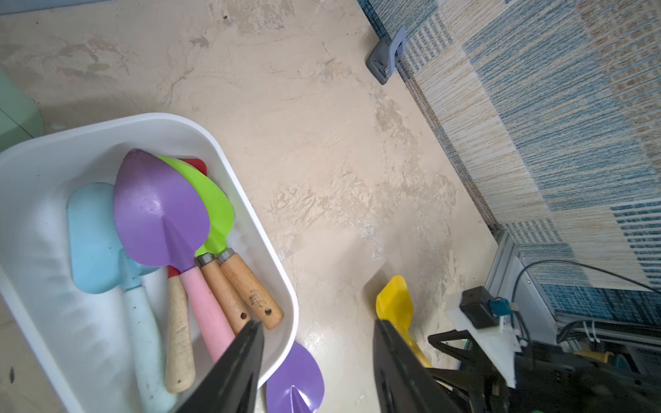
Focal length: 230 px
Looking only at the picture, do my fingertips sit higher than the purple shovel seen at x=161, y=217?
no
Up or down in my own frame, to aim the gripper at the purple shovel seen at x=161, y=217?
down
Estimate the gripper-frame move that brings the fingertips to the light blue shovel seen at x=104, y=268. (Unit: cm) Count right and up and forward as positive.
-19.4, -5.8, 9.7
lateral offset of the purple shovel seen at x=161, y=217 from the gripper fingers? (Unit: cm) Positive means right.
-14.4
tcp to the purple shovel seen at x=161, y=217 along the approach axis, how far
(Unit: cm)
12.0
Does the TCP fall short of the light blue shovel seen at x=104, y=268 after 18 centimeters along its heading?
no
